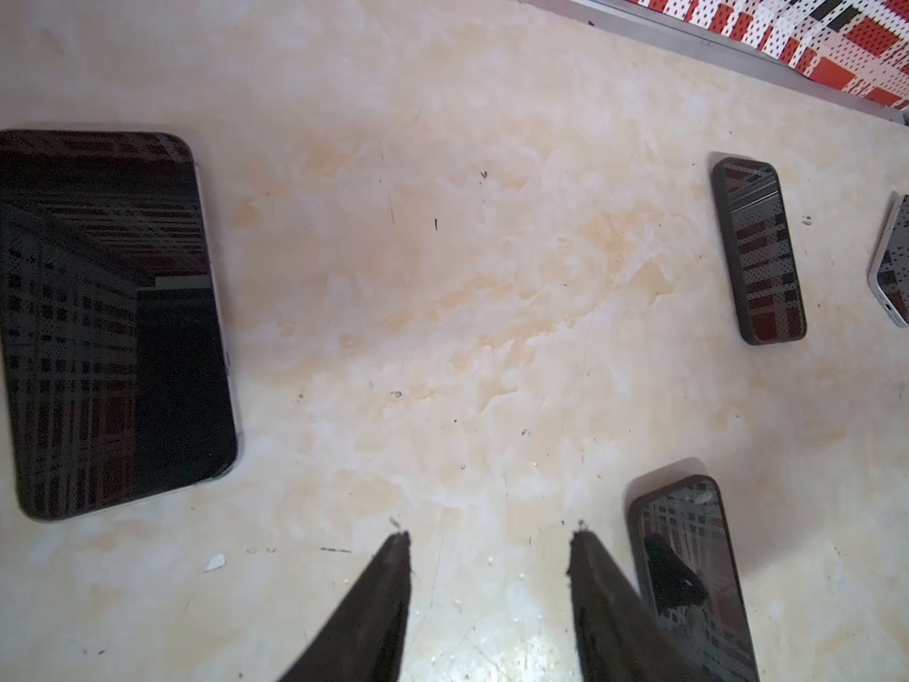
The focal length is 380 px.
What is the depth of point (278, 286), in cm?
19.0
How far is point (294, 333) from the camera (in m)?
0.189
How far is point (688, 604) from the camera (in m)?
0.244
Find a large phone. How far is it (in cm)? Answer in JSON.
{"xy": [108, 319], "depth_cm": 15.6}
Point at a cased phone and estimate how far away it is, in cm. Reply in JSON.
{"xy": [759, 250], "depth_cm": 32.0}
